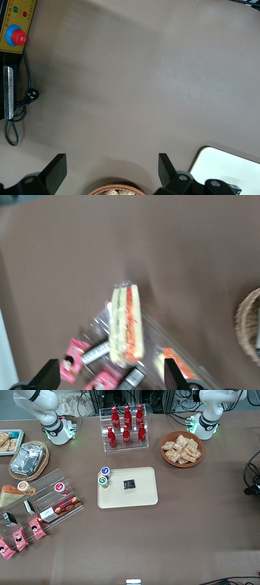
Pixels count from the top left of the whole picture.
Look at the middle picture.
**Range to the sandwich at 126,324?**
approximately 29.1 centimetres

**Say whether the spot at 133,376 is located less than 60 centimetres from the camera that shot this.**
yes

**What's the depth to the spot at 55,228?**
approximately 52.4 centimetres

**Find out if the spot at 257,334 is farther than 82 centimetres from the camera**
no

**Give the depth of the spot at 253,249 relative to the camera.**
approximately 48.5 centimetres

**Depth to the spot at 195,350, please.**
approximately 50.0 centimetres

